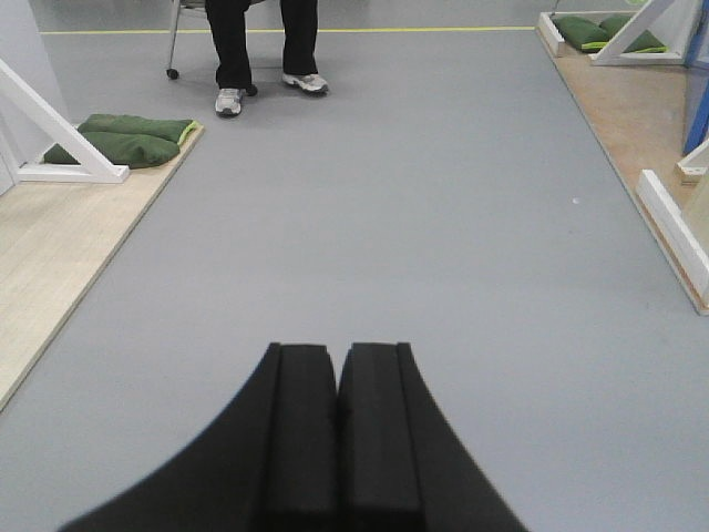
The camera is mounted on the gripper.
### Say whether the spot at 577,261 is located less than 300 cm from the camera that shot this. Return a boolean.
true

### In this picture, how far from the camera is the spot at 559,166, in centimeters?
roughly 189.9 cm

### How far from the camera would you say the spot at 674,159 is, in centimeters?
roughly 188.1 cm

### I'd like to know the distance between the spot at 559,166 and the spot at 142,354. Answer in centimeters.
roughly 146.2 cm

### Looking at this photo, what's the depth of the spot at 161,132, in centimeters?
roughly 213.5 cm

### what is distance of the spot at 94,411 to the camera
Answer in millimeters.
roughly 1163 mm

